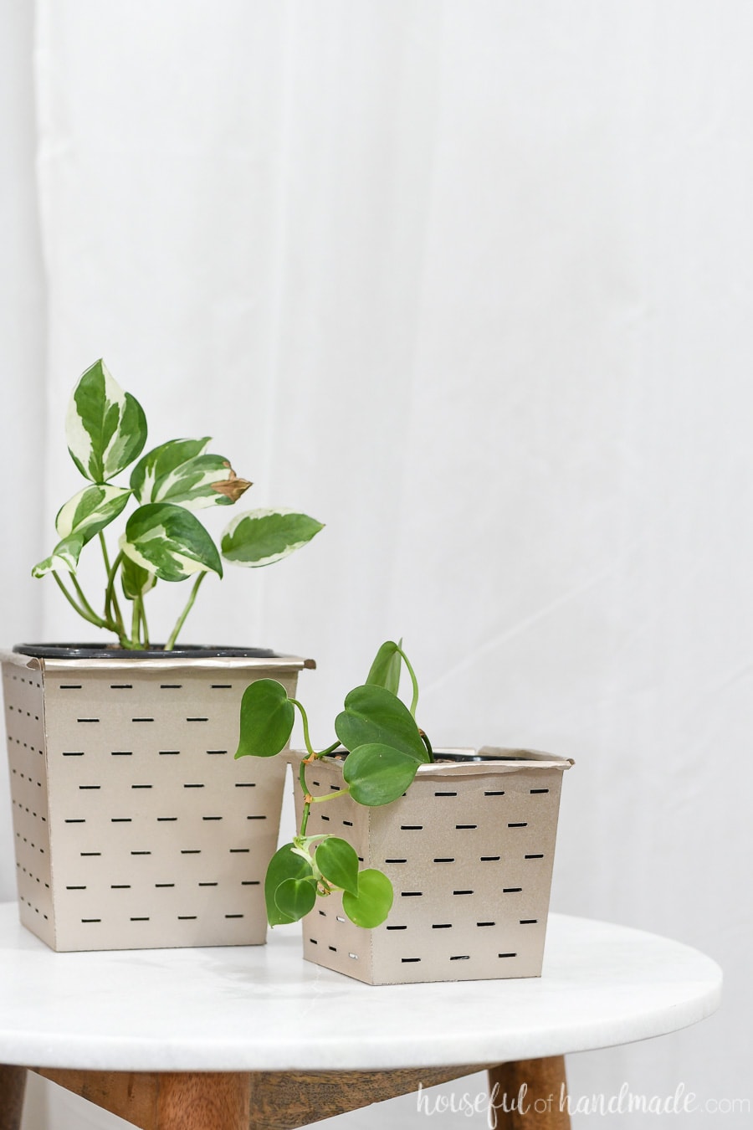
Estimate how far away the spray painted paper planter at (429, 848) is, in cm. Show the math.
Endpoints: (309, 828), (558, 828)
True size: about 13.1 cm
Size in pixels = 558 - 309 = 249 px
Focal length: about 3360 px
Distance from the camera = focal length * true size / size in pixels = 3360 * 13.1 / 249 = 176.8 cm
